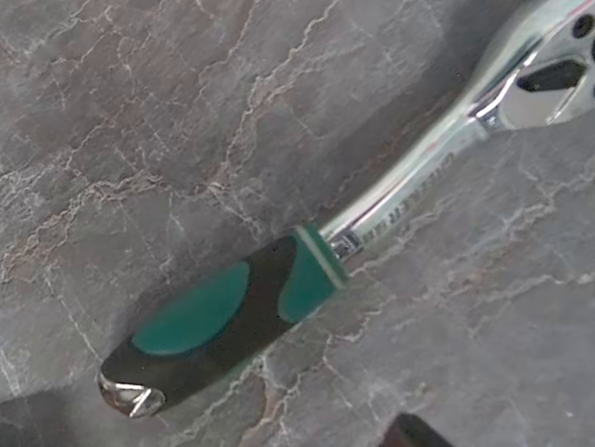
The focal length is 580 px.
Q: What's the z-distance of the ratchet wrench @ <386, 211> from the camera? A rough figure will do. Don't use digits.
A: fifteen centimetres
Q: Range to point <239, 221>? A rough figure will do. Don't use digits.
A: seventeen centimetres
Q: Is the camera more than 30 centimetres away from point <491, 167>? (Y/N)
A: N
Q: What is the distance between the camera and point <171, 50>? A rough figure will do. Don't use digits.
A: seventeen centimetres
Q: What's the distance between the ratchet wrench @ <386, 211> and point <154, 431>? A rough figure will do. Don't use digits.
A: eight centimetres
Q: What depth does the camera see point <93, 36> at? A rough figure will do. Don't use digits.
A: seventeen centimetres
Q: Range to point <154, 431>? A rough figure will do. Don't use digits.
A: sixteen centimetres
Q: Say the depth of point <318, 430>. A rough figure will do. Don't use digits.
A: sixteen centimetres
